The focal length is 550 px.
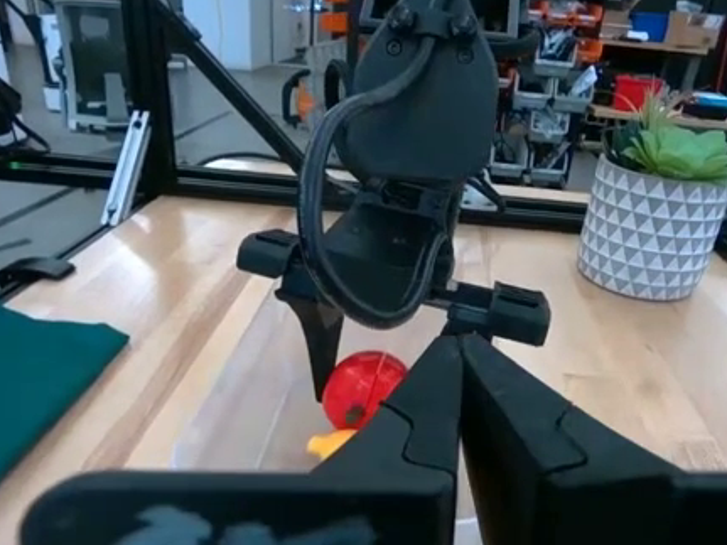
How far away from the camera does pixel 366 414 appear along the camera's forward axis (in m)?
0.33

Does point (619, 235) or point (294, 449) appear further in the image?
point (619, 235)

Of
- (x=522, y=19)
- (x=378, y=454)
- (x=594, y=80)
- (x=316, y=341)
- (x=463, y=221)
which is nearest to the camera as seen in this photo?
(x=378, y=454)

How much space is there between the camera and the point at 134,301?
495 millimetres

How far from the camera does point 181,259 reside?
1.885 ft

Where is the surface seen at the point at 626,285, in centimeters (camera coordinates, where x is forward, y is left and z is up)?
(54.2, -27.0, -1.4)

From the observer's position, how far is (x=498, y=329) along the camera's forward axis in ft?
0.99

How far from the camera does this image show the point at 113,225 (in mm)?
642

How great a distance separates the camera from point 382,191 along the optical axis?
301 millimetres

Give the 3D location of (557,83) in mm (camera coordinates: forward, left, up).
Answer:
(2098, -768, 747)

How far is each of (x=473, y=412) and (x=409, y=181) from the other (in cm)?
15.8

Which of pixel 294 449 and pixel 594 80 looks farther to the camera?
pixel 594 80

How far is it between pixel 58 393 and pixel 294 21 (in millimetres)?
5184

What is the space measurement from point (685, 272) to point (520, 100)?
1.77 m

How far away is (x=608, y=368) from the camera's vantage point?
17.12 inches

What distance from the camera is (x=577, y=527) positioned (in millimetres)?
49

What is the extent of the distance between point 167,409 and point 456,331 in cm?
20.1

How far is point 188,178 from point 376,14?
0.54m

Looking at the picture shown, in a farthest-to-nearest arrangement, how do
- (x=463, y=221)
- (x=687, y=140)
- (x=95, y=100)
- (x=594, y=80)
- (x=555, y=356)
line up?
(x=95, y=100), (x=594, y=80), (x=463, y=221), (x=687, y=140), (x=555, y=356)

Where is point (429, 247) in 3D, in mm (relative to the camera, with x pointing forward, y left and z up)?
(279, -34, 13)

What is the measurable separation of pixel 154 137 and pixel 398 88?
572mm

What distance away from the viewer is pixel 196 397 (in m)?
0.39
